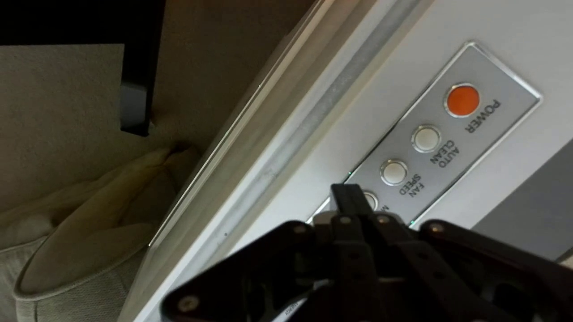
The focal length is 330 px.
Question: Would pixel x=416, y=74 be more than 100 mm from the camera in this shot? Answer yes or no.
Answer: Yes.

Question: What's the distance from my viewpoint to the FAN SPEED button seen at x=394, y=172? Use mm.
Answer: 189

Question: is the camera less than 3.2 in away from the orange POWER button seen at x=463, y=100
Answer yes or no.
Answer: No.

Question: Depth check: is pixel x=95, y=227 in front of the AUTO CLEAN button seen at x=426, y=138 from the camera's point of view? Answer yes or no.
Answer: No.

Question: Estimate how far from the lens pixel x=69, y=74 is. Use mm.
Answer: 1023

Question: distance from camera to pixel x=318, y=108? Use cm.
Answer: 19.9

